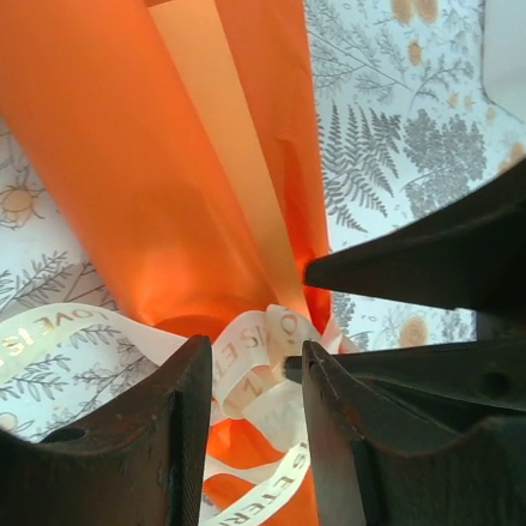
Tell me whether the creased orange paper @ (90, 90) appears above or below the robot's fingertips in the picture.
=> Above
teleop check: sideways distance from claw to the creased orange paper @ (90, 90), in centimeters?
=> Left by 6.2 cm
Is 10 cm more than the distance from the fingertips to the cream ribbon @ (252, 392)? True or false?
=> True
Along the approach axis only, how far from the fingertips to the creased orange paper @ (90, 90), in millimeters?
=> ~84 mm
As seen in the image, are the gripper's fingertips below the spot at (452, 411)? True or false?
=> False
